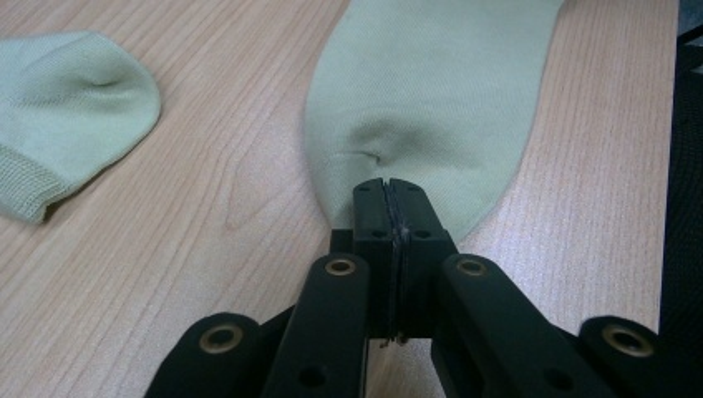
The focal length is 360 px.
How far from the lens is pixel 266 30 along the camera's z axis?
156mm

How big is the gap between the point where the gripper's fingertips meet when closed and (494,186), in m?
0.04

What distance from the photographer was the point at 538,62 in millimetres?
142

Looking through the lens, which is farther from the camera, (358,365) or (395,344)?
(395,344)

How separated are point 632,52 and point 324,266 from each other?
6.17 inches

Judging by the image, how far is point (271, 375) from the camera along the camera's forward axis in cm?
4.7

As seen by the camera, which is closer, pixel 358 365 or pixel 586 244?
pixel 358 365

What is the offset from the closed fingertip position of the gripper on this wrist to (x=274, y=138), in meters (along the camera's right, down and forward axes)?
(-0.038, -0.029, 0.017)

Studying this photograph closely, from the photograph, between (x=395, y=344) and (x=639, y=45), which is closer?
(x=395, y=344)

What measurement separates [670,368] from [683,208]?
10.1cm

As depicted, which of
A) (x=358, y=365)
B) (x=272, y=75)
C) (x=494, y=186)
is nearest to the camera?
(x=358, y=365)

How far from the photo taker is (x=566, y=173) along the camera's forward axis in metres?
0.12

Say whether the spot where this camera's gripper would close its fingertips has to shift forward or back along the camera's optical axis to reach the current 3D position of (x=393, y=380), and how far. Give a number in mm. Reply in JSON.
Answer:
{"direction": "back", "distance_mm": 19}

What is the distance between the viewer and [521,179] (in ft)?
0.39

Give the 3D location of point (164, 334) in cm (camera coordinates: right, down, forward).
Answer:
(-5.3, 3.8, 10.1)

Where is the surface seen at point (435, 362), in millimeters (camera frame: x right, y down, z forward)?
(17, 34, 75)

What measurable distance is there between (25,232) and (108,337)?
50 millimetres

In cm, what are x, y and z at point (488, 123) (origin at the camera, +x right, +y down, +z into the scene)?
(4.9, -2.7, 12.8)

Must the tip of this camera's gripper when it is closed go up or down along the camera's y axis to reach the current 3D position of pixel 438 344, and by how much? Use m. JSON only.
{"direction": "down", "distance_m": 0.022}

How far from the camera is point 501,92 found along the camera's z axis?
0.13m

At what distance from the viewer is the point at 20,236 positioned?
11.6 cm

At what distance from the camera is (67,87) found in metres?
0.13

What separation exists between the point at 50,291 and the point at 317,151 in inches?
3.58

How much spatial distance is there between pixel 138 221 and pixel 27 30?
120 millimetres

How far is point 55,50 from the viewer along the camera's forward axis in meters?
0.13

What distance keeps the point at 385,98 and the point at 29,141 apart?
4.95 inches

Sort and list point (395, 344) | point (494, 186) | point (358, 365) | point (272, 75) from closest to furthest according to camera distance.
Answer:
point (358, 365), point (395, 344), point (494, 186), point (272, 75)
